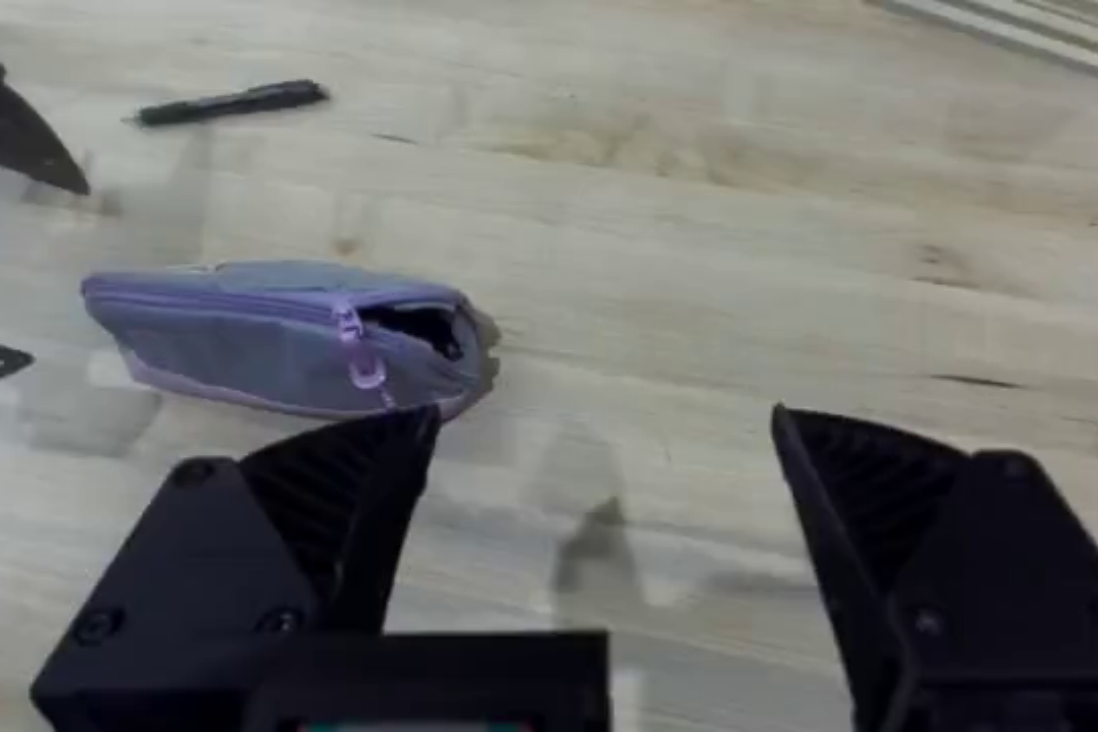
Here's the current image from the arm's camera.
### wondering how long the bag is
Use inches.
~9 in

